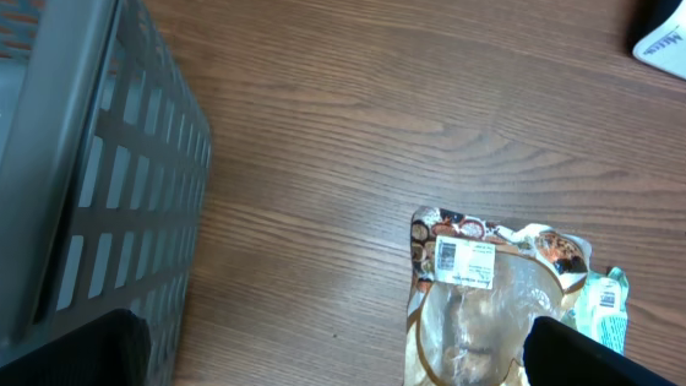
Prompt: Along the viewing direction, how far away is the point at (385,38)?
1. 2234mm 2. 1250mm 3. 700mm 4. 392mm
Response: 4

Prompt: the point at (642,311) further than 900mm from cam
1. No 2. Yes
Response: 1

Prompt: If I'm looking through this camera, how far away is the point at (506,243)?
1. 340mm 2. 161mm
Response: 1

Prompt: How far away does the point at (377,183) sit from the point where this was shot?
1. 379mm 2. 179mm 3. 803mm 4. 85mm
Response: 1

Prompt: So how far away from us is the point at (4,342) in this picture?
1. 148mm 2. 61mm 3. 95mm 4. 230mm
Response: 3

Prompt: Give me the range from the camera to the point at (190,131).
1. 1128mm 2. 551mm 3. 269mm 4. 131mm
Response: 3

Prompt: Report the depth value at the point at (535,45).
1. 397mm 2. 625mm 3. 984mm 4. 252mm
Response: 1

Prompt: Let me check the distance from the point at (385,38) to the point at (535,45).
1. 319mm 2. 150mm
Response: 2

